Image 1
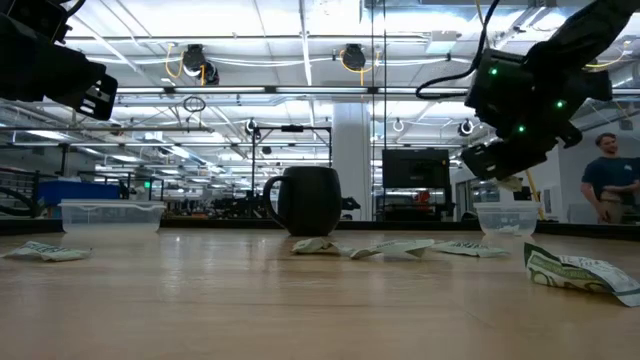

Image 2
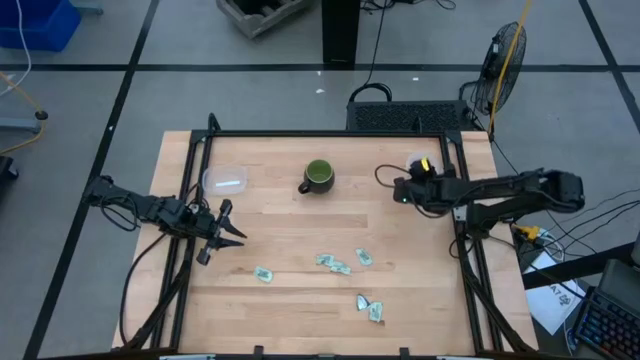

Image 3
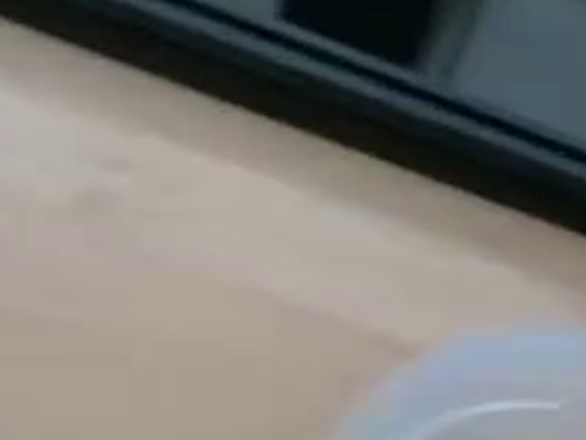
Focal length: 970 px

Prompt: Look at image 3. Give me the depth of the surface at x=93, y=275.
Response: Maybe 24.0 cm.

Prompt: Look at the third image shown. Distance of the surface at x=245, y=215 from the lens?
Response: Its depth is about 26.3 cm.

